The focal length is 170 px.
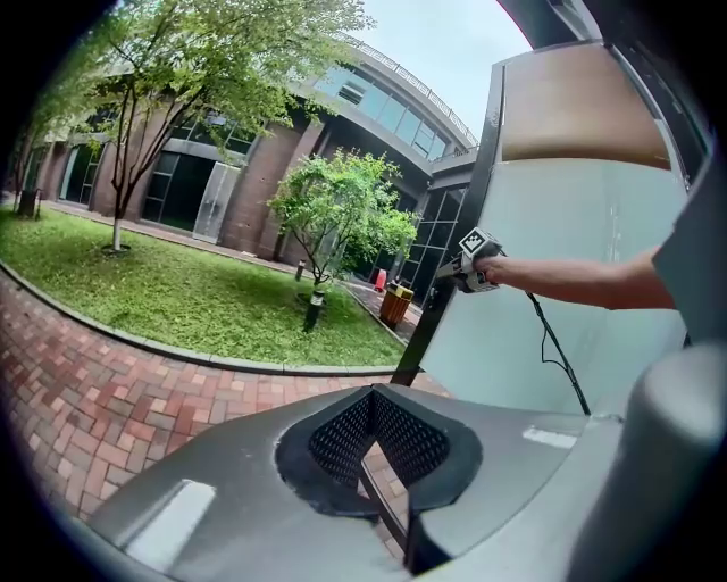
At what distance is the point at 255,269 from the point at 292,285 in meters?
1.116

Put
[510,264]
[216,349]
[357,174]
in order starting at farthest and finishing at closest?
[357,174] > [216,349] > [510,264]

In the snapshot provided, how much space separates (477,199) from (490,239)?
257 millimetres

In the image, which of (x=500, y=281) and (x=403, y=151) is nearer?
(x=500, y=281)

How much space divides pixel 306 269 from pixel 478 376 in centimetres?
522.8

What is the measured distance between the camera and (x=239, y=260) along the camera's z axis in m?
3.845

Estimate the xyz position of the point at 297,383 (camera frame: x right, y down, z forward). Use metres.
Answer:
(-0.557, 0.753, 1.235)

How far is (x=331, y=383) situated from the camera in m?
1.388

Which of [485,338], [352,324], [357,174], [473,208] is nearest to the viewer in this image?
[485,338]

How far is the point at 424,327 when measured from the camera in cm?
58.3

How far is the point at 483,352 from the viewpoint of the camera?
40.4 centimetres

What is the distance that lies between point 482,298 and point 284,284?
3628 mm

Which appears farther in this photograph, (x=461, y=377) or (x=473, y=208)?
(x=473, y=208)

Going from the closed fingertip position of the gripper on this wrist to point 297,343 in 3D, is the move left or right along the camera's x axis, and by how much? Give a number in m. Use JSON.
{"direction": "left", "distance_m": 0.743}

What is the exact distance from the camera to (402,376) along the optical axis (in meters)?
0.609

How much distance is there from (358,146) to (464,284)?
6945mm

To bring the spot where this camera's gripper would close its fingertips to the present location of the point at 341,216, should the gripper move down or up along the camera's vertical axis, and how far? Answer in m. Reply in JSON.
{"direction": "up", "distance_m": 1.165}

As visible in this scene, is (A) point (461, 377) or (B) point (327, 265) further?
(B) point (327, 265)

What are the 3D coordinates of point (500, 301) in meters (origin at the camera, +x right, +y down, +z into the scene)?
(0.364, 0.029, 0.394)

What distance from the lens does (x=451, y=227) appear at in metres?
5.399

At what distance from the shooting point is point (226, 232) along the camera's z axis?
468.6 centimetres

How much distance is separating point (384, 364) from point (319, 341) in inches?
31.90

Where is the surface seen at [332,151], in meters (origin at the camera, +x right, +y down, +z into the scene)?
(-1.156, -4.802, 4.886)

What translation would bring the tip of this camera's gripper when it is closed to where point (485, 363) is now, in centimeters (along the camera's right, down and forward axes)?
(31.7, 14.3, 28.0)

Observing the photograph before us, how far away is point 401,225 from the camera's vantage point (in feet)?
8.802

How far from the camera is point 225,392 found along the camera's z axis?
858 mm

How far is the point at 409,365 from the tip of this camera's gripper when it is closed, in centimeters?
55.9
